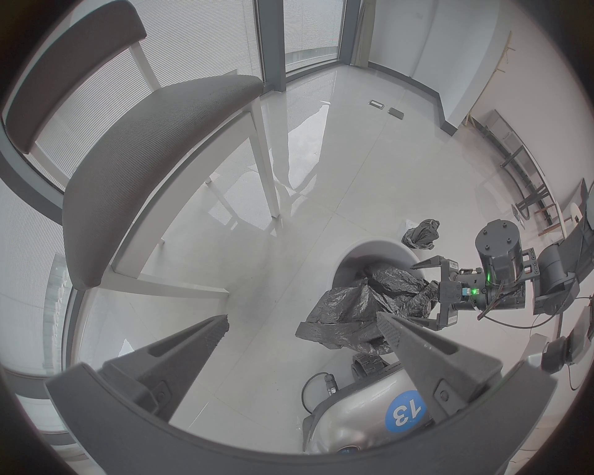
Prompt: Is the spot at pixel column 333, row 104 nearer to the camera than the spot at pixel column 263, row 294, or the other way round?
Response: spot at pixel column 263, row 294

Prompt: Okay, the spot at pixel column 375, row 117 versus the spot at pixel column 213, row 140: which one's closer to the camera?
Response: spot at pixel column 213, row 140

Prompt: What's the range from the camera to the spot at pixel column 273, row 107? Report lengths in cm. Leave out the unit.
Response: 86.7

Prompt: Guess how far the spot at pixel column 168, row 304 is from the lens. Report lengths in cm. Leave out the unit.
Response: 46.2

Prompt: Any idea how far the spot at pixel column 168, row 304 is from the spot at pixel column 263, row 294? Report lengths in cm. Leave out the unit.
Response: 37.1

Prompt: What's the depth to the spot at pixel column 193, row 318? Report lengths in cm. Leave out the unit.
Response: 45.2

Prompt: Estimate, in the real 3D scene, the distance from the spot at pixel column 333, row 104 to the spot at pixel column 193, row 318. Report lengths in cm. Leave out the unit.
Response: 142.4

